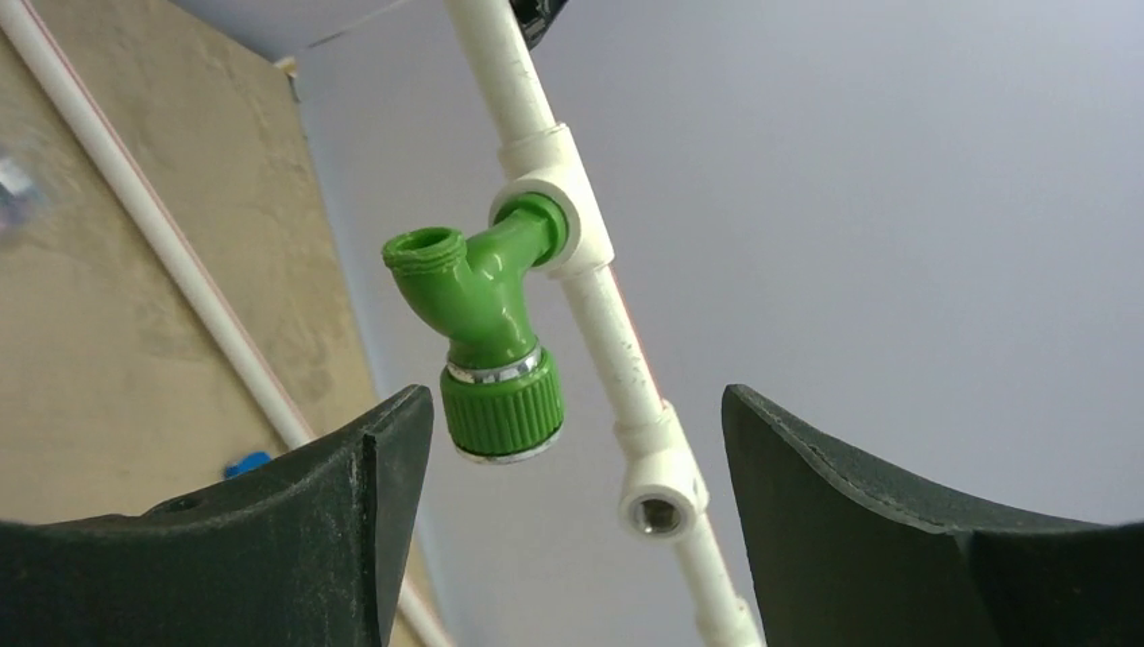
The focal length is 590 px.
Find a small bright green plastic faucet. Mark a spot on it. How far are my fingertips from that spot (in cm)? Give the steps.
Where the fingertips would meet: at (576, 393), depth ~ 15.0 cm
Small bright green plastic faucet: at (459, 275), depth ~ 15.0 cm
Forward = object depth - fingertip depth = 15.0 - 15.0 = 0.0 cm
Right of the fingertips ~ -3.0 cm
Down from the fingertips ~ -3.0 cm
Total distance = sqrt(forward**2 + right**2 + down**2) = sqrt(0.0**2 + (-3.0)**2 + (-3.0)**2) = 4.2 cm
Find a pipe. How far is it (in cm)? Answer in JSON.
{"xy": [157, 232], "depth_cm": 48.2}
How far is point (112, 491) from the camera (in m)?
0.405
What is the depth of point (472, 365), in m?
0.171
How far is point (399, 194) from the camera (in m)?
0.758
